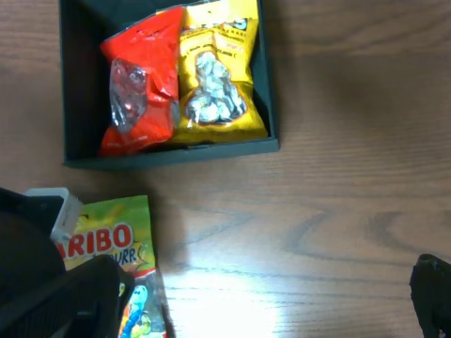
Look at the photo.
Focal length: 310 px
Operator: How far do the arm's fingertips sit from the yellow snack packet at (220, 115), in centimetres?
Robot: 23.4
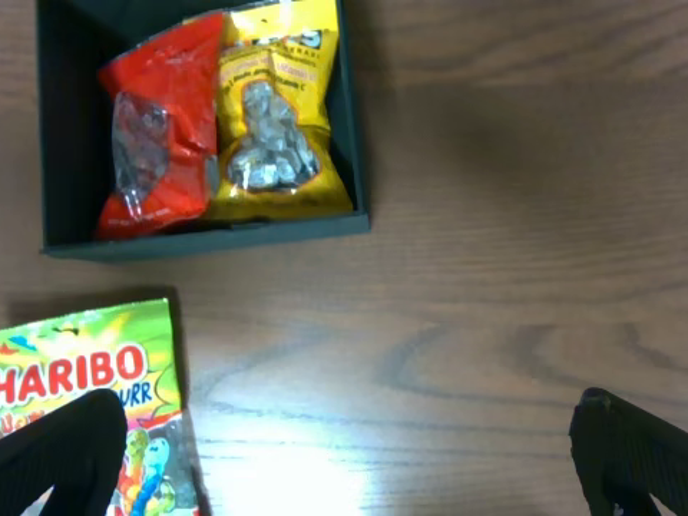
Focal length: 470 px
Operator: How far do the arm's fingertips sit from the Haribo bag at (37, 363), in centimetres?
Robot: 30.9
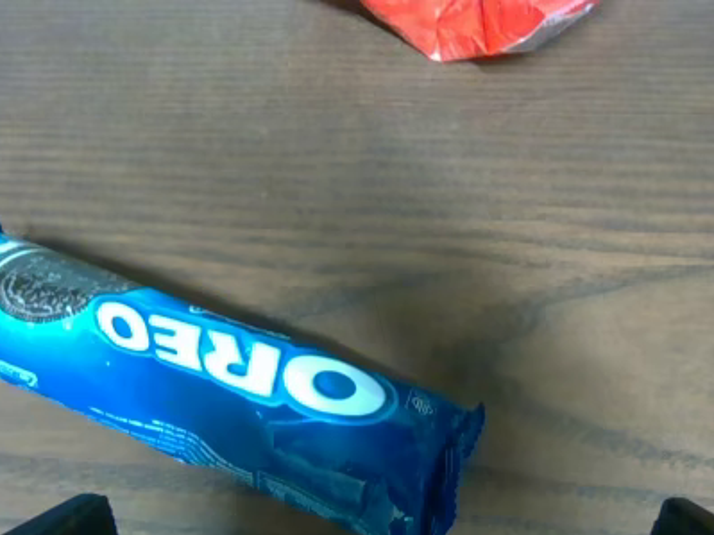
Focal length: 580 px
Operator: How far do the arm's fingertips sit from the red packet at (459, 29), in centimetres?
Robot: 21.3
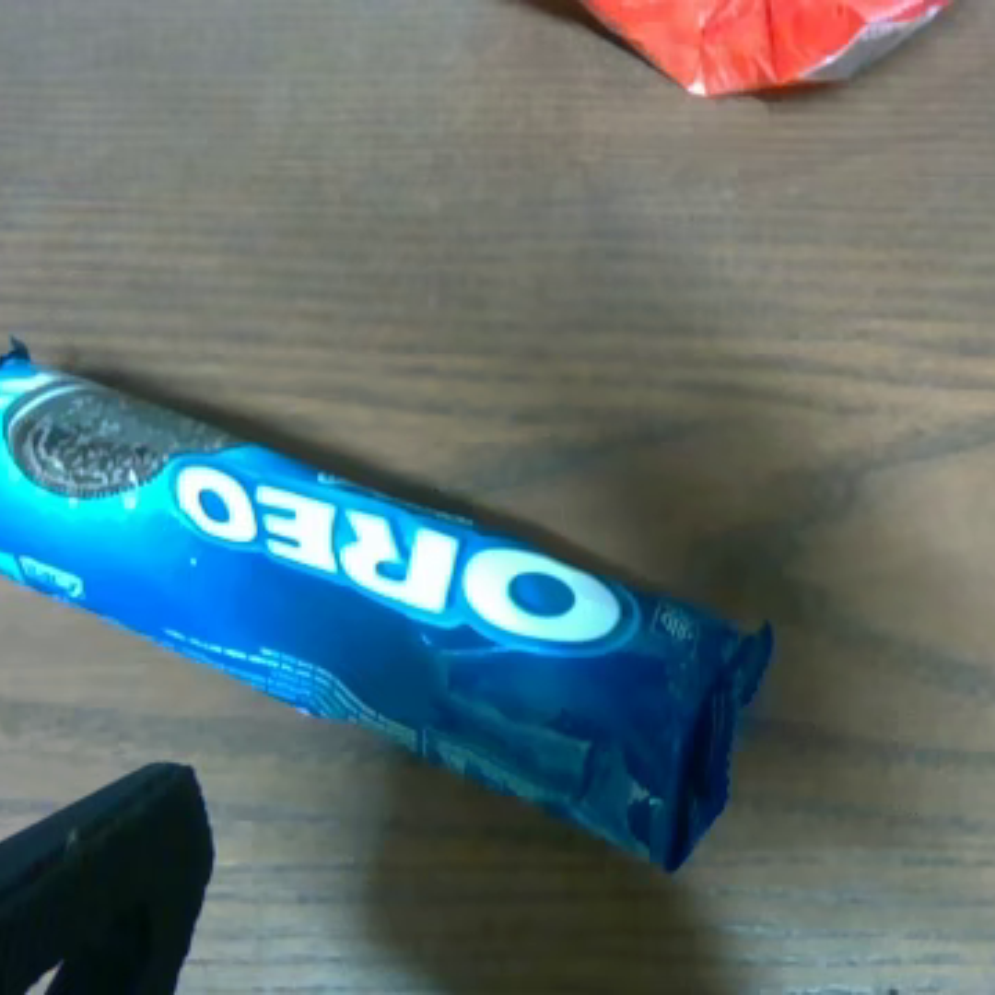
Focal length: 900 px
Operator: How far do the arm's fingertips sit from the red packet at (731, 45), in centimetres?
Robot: 21.3
